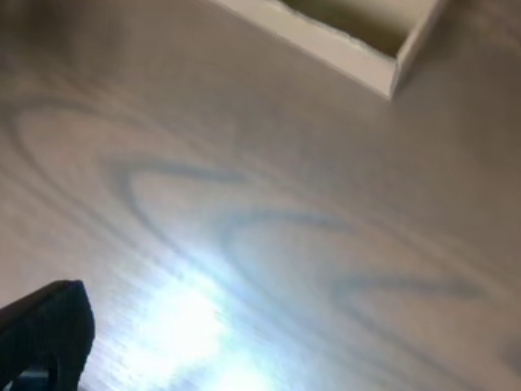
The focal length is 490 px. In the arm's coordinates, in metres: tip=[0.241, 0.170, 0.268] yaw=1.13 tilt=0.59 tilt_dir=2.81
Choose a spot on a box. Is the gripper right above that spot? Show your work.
Box: at (358, 17)
Going straight down, the gripper lands at: (351, 239)
Gap right in the picture ≈ 0.006 m
Gap up in the picture ≈ 0.172 m
Picture right, in the arm's axes = (cos(yaw), sin(yaw)) = (cos(1.13), sin(1.13)) = (0.427, 0.904)
Picture up, in the arm's axes = (-sin(yaw), cos(yaw)) = (-0.904, 0.427)
Move = gap right × picture right + gap up × picture up = 0.006 × (0.427, 0.904) + 0.172 × (-0.904, 0.427) = (-0.153, 0.079) m
Goal = tip + move = (0.241, 0.170) + (-0.153, 0.079) = (0.088, 0.249) m
Distance to move = √((-0.153)² + 0.079²) = 0.172 m
Lined up (within 0.02 m)? 0.172 ≥ 0.02, so no
